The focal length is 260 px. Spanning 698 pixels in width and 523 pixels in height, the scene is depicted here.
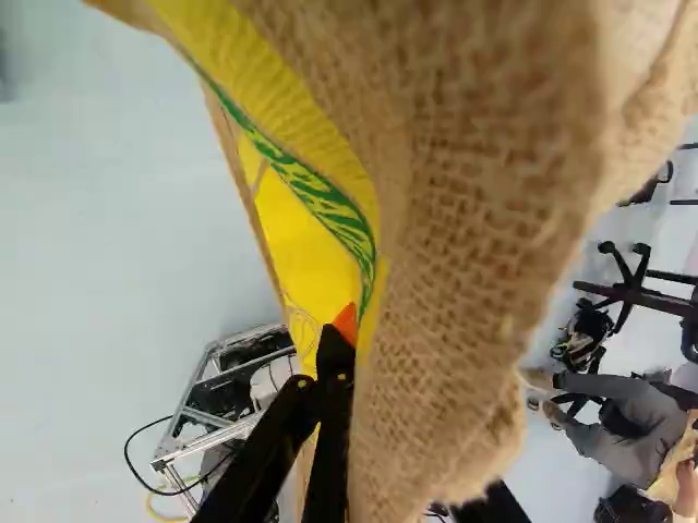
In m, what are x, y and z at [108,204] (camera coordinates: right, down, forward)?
(-0.784, -0.212, 0.802)

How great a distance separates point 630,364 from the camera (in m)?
1.81

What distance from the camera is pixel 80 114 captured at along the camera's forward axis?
0.72 m

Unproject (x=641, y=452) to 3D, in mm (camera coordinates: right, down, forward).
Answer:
(1098, 703, 952)

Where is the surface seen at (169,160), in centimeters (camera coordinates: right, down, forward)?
(-60.3, -35.5, 82.4)

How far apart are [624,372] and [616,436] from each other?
1.12m

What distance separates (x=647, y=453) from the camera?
3.064ft

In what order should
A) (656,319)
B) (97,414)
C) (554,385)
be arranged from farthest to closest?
(656,319) > (554,385) > (97,414)

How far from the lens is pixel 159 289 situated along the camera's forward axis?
2.967 ft

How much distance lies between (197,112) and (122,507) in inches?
62.68

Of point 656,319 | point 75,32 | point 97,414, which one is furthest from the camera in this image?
point 656,319

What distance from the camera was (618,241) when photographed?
156.8 centimetres

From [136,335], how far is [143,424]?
15.03 inches

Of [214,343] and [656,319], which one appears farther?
[656,319]

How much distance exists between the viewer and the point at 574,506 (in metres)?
1.98

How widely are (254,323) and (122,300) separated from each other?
1.432 feet

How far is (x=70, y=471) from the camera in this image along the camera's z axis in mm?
944

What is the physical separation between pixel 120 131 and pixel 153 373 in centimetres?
82.9

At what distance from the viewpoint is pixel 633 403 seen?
1083 mm

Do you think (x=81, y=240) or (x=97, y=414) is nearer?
(x=81, y=240)

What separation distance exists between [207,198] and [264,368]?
23.68 inches

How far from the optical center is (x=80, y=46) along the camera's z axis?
0.68 m

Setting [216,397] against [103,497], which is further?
[103,497]
